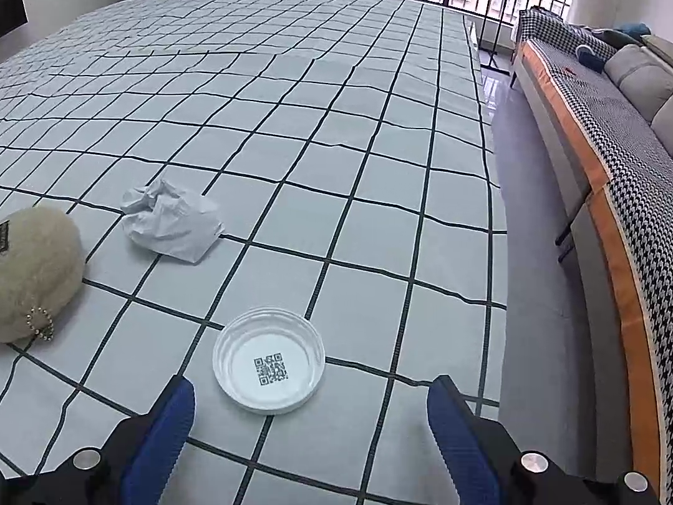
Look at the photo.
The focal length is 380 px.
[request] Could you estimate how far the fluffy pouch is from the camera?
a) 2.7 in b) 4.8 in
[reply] b
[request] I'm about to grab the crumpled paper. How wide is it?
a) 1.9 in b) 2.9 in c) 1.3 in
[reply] c
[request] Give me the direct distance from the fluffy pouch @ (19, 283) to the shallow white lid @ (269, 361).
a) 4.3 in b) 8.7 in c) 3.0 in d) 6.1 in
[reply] a
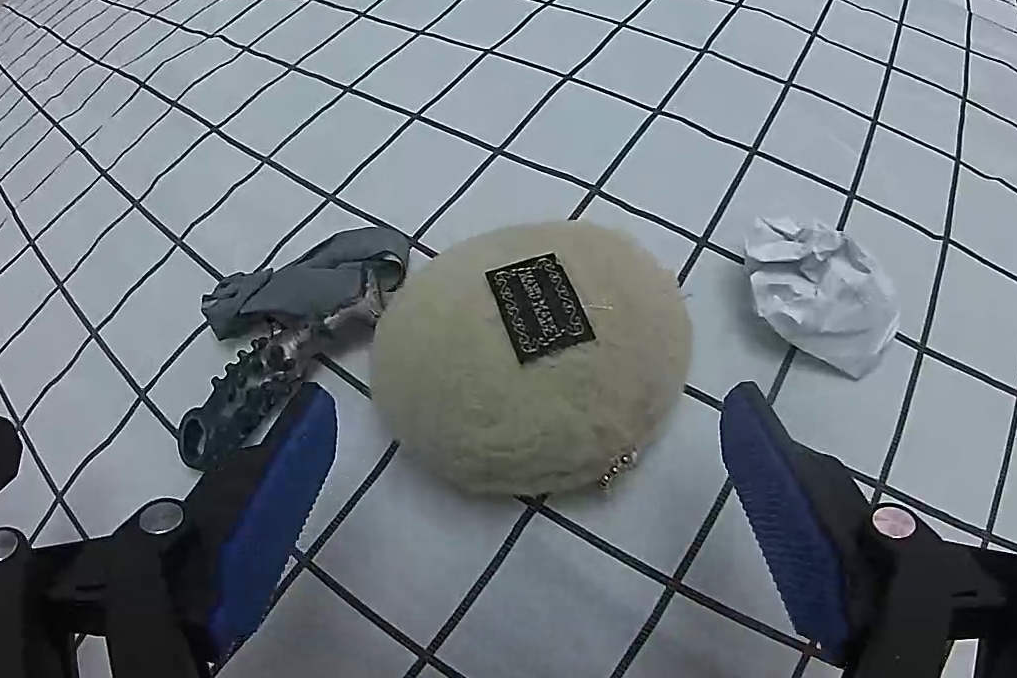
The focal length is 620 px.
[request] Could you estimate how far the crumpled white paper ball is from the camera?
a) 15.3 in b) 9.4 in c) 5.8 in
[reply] c
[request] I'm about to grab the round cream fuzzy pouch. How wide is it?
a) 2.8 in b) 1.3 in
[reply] a
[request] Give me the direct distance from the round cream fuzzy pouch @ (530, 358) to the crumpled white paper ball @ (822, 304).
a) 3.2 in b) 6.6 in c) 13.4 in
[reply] a
